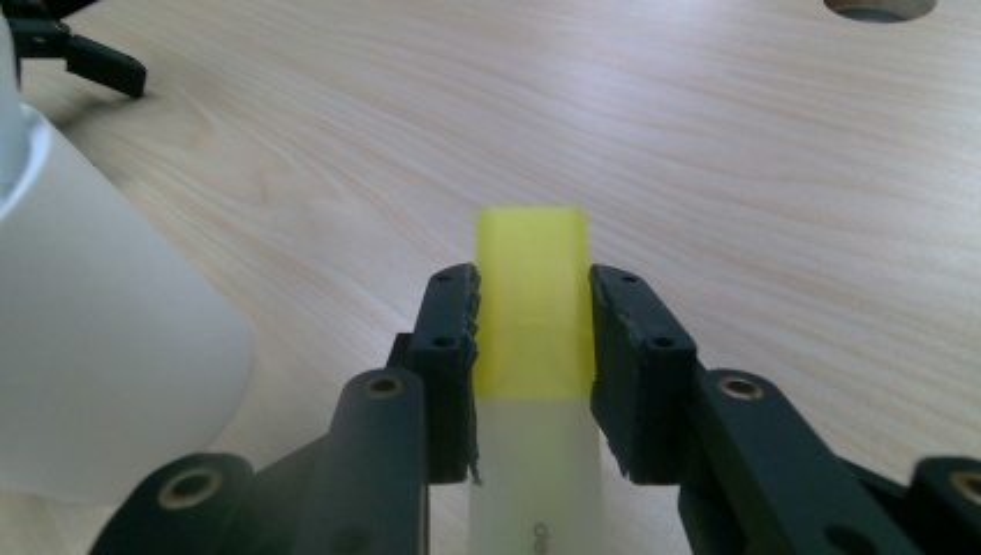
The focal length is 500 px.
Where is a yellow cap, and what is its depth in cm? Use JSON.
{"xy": [535, 364], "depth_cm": 9.1}
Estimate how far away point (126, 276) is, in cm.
13.3
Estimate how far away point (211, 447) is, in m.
0.169
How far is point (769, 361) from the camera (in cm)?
15.7
